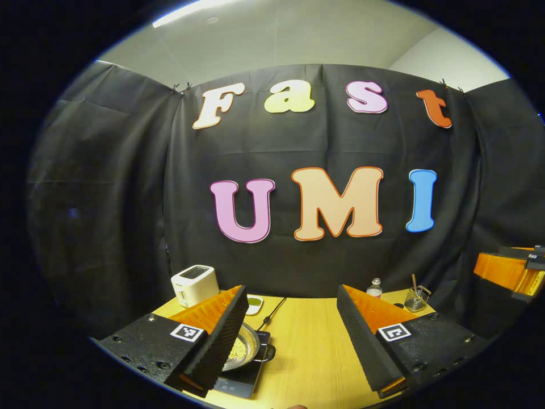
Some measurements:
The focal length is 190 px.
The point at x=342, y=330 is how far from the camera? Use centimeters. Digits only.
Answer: 43.4
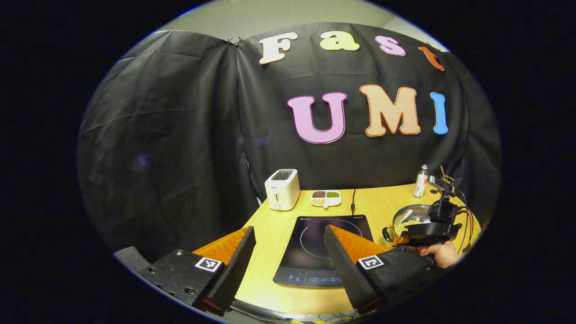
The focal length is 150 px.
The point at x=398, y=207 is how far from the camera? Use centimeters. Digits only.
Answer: 49.6
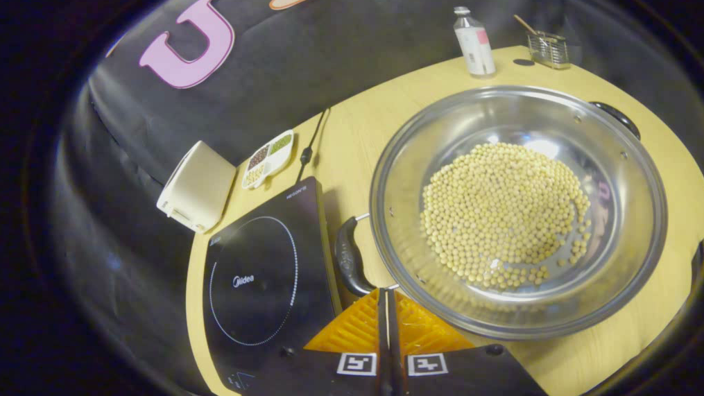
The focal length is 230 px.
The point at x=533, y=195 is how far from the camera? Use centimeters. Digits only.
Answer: 17.0
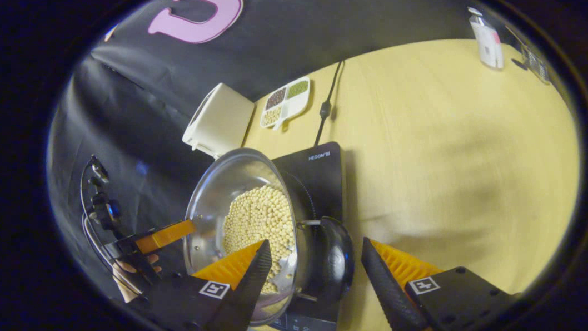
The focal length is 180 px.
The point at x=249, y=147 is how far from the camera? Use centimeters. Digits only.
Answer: 45.6
